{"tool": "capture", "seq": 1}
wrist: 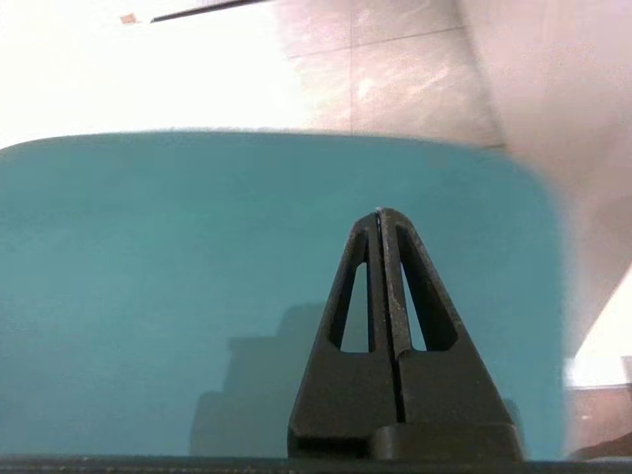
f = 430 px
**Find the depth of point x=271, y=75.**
around 1.47 m

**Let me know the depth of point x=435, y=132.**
around 1.11 m

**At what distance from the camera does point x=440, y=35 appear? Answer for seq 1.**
around 1.36 m

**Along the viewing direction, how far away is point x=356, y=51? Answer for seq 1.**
around 1.43 m

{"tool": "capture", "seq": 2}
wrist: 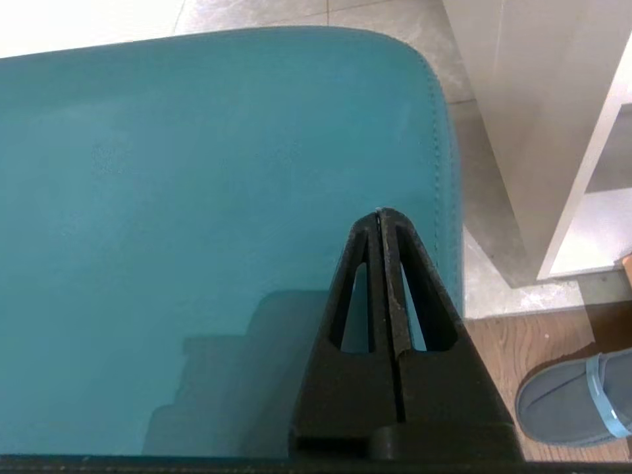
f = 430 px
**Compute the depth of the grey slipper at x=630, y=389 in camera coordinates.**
around 0.51 m

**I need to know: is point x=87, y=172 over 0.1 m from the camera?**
yes

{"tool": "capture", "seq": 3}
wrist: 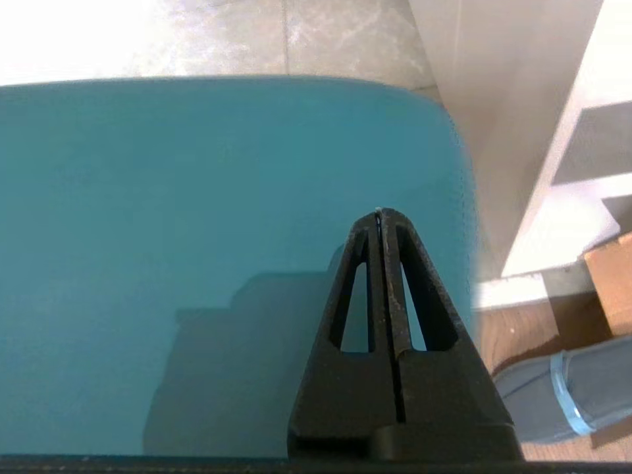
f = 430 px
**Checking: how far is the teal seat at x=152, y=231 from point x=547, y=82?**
around 0.44 m

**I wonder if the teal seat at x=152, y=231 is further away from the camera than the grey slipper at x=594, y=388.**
no

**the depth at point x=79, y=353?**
around 0.17 m

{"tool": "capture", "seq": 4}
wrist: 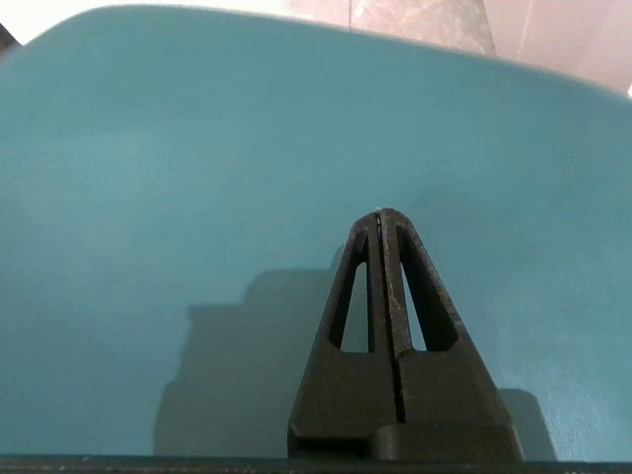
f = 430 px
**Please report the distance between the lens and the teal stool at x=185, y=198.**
around 0.19 m

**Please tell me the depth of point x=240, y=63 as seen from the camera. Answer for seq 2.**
around 0.22 m

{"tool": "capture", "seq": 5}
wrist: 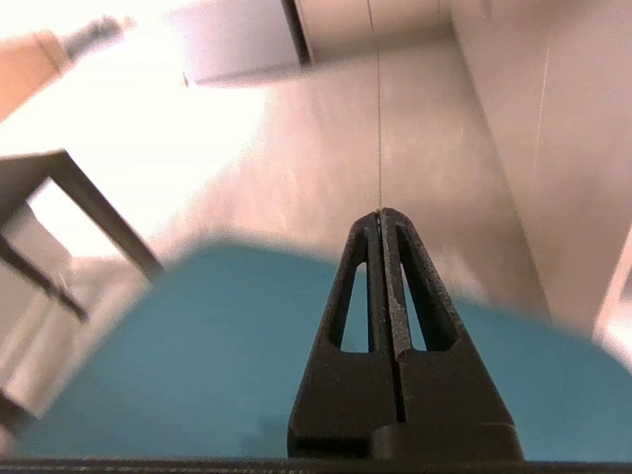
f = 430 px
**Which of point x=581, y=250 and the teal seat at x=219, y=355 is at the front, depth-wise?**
the teal seat at x=219, y=355

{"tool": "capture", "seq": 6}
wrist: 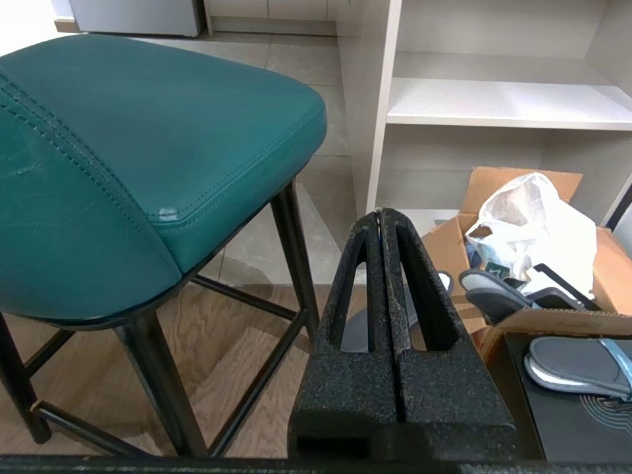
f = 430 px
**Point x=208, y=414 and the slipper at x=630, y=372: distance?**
around 0.74 m

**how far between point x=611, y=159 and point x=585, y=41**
around 0.31 m

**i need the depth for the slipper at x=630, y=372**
around 0.57 m

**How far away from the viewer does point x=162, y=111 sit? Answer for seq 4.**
around 0.22 m

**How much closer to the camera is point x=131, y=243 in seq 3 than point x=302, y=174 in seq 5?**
1.32 m

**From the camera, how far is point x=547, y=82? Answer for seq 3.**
around 0.44 m

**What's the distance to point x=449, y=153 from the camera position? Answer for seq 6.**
around 1.25 m

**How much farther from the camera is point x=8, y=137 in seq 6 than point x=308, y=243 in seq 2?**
0.04 m

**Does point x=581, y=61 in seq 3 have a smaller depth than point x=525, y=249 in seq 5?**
yes

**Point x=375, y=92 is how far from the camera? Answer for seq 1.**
around 1.29 m

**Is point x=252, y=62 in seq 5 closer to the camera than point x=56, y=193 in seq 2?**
no

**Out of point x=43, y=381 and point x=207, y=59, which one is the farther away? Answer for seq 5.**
point x=207, y=59

